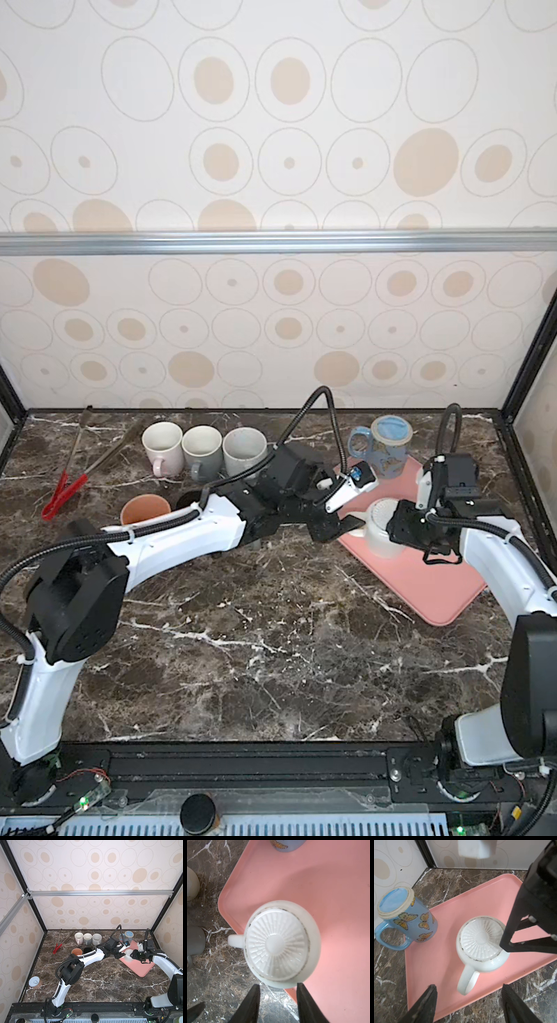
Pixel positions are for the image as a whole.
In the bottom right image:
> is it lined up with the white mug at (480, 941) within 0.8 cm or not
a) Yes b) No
b
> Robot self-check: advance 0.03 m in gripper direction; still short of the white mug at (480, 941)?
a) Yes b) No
a
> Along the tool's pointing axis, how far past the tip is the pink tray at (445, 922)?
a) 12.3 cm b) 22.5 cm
b
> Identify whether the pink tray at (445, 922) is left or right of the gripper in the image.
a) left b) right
a
